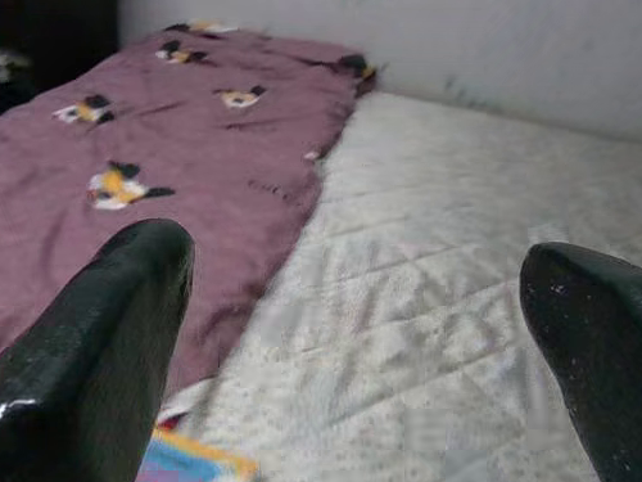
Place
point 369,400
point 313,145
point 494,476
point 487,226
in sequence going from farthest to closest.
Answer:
point 313,145
point 487,226
point 369,400
point 494,476

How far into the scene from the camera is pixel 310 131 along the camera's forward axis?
3.410ft

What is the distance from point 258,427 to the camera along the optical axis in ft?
1.66

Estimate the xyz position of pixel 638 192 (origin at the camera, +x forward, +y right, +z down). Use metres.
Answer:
(1.092, 0.671, -0.103)

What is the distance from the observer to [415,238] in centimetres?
82.1

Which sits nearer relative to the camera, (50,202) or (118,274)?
(118,274)

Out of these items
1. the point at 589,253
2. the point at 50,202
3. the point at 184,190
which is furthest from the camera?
the point at 184,190

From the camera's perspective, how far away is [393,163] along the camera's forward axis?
104.2cm

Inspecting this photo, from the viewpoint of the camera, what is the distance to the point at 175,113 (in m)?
1.04

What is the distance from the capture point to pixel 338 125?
1121 millimetres

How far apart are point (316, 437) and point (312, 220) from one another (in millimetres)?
388

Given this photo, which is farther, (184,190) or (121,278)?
(184,190)

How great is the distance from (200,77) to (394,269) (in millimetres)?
733

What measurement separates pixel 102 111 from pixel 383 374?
76.9 cm

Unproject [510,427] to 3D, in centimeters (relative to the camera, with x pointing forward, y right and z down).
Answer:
(54.3, 19.5, 19.1)

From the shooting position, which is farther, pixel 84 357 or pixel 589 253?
pixel 589 253

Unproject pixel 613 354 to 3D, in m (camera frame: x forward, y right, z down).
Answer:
(0.074, 0.041, 0.016)

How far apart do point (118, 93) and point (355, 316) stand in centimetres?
75.1

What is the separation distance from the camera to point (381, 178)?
3.230 ft

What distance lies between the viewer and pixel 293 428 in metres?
0.51

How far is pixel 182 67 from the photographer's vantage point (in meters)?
1.25

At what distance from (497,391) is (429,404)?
86 mm

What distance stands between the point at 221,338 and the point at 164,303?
1.632 feet
